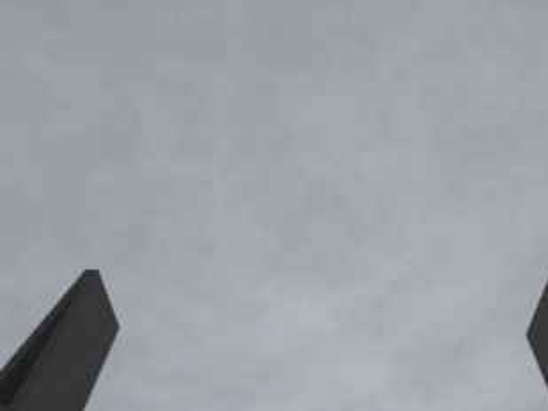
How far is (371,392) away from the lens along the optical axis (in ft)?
0.97

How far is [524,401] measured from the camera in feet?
0.98

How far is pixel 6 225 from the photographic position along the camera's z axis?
0.23 metres

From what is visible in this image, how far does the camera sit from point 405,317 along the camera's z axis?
0.26 m

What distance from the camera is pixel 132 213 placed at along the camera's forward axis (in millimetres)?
220

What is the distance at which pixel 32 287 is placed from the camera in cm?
25.0

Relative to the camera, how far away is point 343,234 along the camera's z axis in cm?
22.3

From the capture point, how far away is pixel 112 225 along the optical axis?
0.738 ft

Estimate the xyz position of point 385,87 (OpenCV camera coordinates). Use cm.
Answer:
(4.4, -4.5, 18.0)

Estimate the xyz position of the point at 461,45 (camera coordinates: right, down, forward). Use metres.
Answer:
(0.070, -0.059, 0.169)

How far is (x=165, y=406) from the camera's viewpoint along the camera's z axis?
31.1cm
